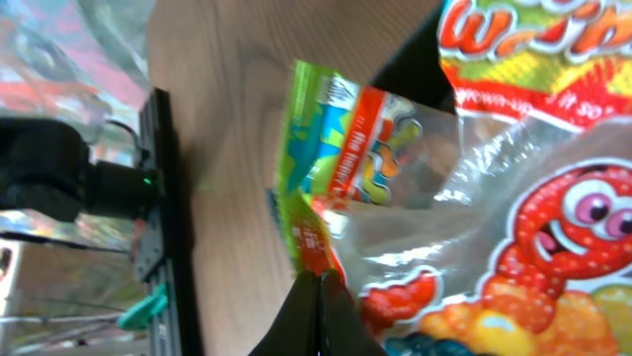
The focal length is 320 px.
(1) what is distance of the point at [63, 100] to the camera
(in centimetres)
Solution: Around 86.6 centimetres
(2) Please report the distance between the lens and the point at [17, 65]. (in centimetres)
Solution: Around 77.0 centimetres
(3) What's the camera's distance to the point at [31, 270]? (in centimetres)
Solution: Around 133.8 centimetres
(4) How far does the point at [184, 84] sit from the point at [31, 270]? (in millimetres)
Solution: Around 1426 millimetres
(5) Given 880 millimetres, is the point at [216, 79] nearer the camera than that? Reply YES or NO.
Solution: YES
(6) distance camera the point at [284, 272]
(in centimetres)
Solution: Around 23.8 centimetres
